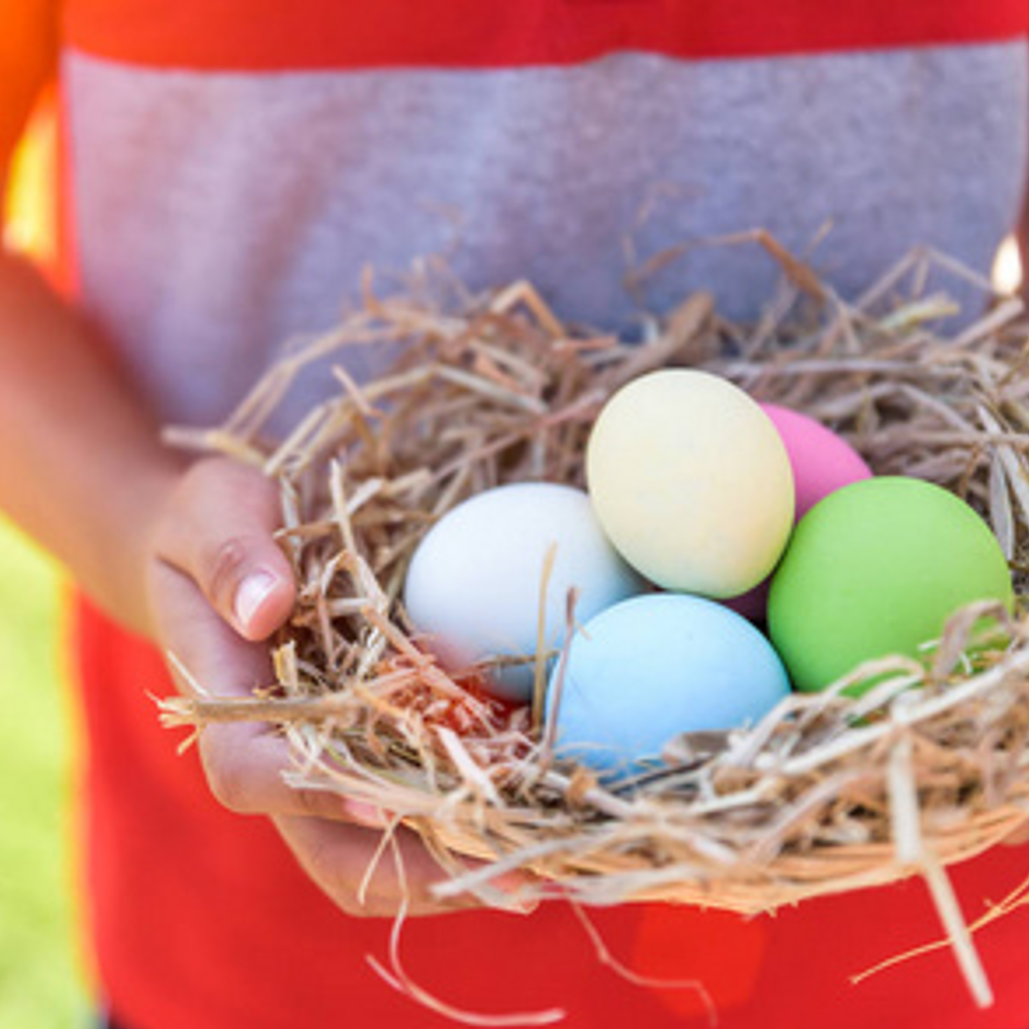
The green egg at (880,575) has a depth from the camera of 61cm.
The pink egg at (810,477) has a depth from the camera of 66cm.
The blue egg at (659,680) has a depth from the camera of 60cm.
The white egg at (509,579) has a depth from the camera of 63cm.
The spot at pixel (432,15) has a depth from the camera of 66cm.
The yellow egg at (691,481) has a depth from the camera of 63cm.
